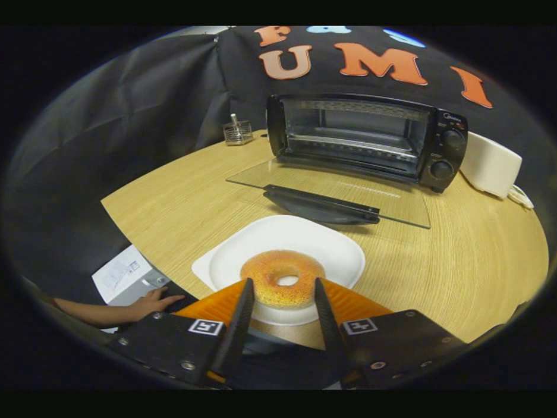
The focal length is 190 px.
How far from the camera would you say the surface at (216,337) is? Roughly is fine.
The depth is 61 mm.
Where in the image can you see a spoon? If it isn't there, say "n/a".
n/a
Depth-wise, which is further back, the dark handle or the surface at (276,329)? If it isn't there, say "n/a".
The dark handle, it's more distant.
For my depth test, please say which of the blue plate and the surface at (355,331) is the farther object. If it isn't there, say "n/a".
n/a
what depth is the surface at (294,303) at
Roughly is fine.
It's roughly 127 mm from the lens.
